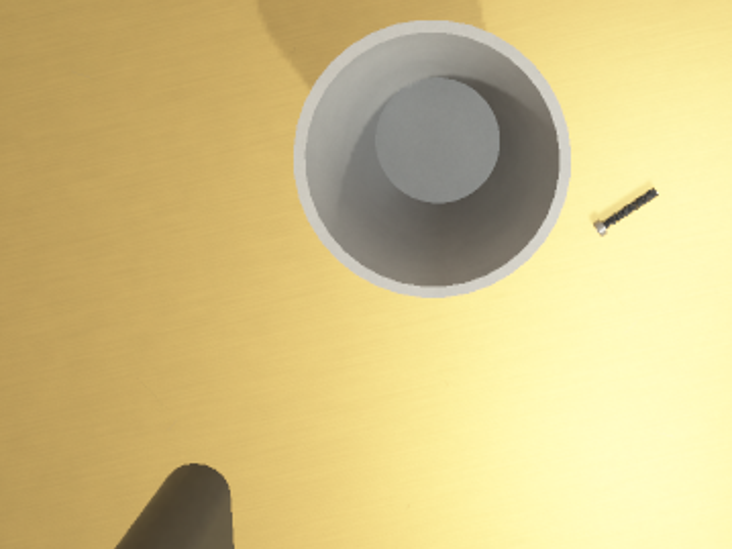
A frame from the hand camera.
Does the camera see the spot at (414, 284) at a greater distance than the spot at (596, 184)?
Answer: No
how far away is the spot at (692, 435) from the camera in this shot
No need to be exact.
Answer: 30 centimeters
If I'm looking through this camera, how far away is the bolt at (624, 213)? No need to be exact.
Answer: 27 centimeters
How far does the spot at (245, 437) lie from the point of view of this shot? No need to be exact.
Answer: 32 centimeters
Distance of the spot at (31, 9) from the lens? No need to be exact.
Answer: 28 centimeters
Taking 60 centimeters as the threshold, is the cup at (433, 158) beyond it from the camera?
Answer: No
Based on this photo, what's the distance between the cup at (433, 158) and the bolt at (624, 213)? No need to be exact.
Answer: 7 centimeters
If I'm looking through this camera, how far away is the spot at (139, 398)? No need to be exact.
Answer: 32 centimeters
